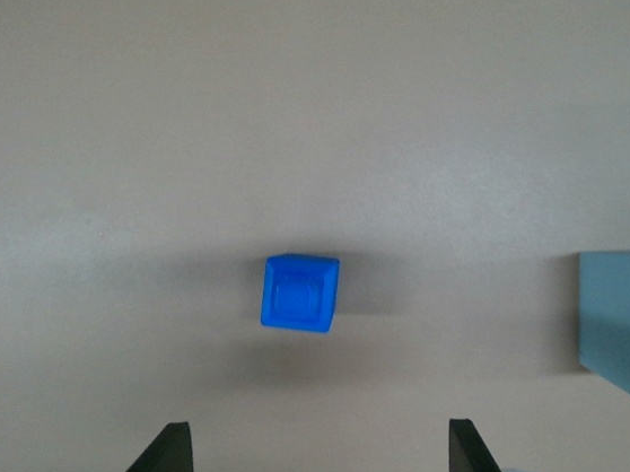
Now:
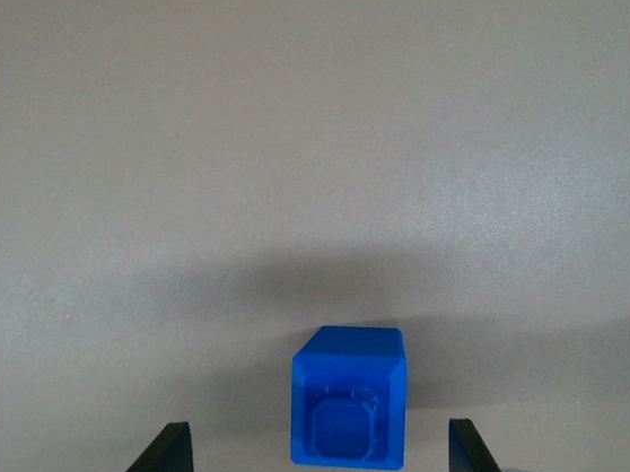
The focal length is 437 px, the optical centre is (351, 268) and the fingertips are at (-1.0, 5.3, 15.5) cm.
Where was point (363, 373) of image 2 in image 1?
[309, 270]
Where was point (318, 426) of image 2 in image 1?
[279, 298]
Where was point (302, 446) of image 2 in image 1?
[268, 313]
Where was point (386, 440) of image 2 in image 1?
[319, 311]
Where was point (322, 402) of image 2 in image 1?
[282, 282]
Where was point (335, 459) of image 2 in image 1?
[289, 322]
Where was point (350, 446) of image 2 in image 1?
[297, 312]
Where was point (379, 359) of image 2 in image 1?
[320, 264]
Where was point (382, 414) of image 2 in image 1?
[318, 295]
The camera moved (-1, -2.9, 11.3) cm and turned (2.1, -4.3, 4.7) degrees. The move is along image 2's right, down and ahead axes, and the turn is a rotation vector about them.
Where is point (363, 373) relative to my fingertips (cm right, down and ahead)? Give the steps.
Same point in image 1: (309, 270)
Lens distortion: small
With the camera's turn undone = (309, 270) rotated by (-2.1, 4.3, -4.7) degrees = (343, 288)
Shift in y = 288 - 373 = -85 px
Pixels from centre = 288 - 268 = 20 px
Depth = (focal length × move down - pixels from centre × move ahead) / shift = (437 × (-2.9) - 20 × 11.3) / (-85) = (-1267.3 - 226) / (-85) = -1493.3 / (-85) = 17.6 cm
Right of the camera = (x - centre x) × depth / focal length = (363 - 351) × 17.6 / 437 = 0.5 cm
Down from the camera = (y - centre y) × depth / focal length = (373 - 268) × 17.6 / 437 = 4.2 cm
From the fingertips = (right, down, depth) - fingertips = (0.5, 4.2, 17.6) - (-1.0, 5.3, 15.5) = (1.5, -1.1, 2.1) cm
Would closing now pinch that exact spot? no
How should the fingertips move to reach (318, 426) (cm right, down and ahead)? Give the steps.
Same point in image 1: (279, 298)
Lens distortion: small
With the camera's turn undone = (279, 298) rotated by (-2.1, 4.3, -4.7) degrees = (315, 318)
Shift in y = 318 - 426 = -108 px
Pixels from centre = 318 - 268 = 50 px
Depth = (focal length × move down - pixels from centre × move ahead) / shift = (437 × (-2.9) - 50 × 11.3) / (-108) = (-1267.3 - 565) / (-108) = -1832.3 / (-108) = 17.0 cm
Right of the camera = (x - centre x) × depth / focal length = (318 - 351) × 17.0 / 437 = -1.3 cm
Down from the camera = (y - centre y) × depth / focal length = (426 - 268) × 17.0 / 437 = 6.1 cm
From the fingertips = (right, down, depth) - fingertips = (-1.3, 6.1, 17.0) - (-1.0, 5.3, 15.5) = (-0.3, 0.8, 1.5) cm
Would closing now pinch that exact spot? maybe
